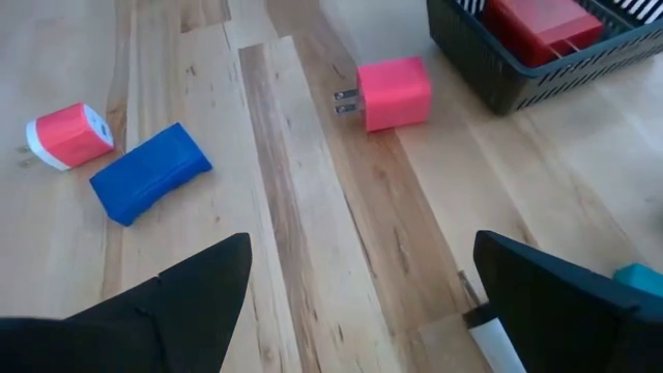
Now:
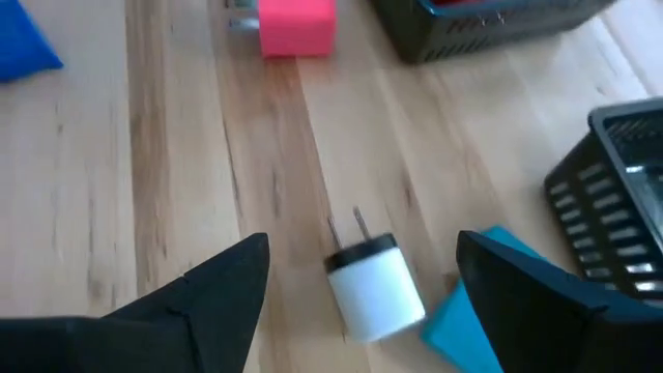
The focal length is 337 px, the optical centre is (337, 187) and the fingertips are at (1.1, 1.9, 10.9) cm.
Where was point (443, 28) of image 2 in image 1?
[536, 82]
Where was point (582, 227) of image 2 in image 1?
out of view
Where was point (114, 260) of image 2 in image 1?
[275, 326]
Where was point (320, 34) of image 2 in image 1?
[418, 106]
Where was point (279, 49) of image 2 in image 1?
[382, 124]
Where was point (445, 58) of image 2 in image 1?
[535, 103]
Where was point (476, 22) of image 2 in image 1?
[566, 70]
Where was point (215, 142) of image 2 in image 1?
[340, 212]
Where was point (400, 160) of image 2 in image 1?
[511, 206]
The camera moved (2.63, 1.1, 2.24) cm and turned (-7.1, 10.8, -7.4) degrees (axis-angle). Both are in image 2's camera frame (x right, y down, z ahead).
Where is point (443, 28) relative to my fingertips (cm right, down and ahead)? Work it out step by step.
Match in image 1: (536, 82)
Lens distortion: small
Corrected for the turn = (536, 82) rotated by (7.1, -10.8, 7.4) degrees = (478, 68)
Shift in y = 68 - 28 = 40 px
Pixels from centre = 68 - 187 = -119 px
Depth = (focal length × move down - pixels from centre × move ahead) / shift = (337 × 1.1 - (-119) × 2.24) / 40 = (370.7 - (-266.56)) / 40 = 637.26 / 40 = 15.9 cm
Right of the camera = (x - centre x) × depth / focal length = (443 - 337) × 15.9 / 337 = 5.0 cm
Down from the camera = (y - centre y) × depth / focal length = (28 - 187) × 15.9 / 337 = -7.5 cm
From the fingertips = (right, down, depth) - fingertips = (5.0, -7.5, 15.9) - (1.1, 1.9, 10.9) = (3.9, -9.4, 5.0) cm
If I closed now, would that point be between the fingertips? no
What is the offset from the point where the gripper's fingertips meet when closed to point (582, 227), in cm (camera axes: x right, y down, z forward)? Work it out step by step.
Match in image 1: out of view, so can't triangulate
Estimated depth ≈ 15.6 cm
Right of the camera ≈ 11.5 cm
Down from the camera ≈ 1.9 cm
From the fingertips = (right, down, depth) - fingertips = (11.5, 1.9, 15.6) - (1.1, 1.9, 10.9) = (10.4, 0.0, 4.7) cm
If I closed now, would that point be between the fingertips? no
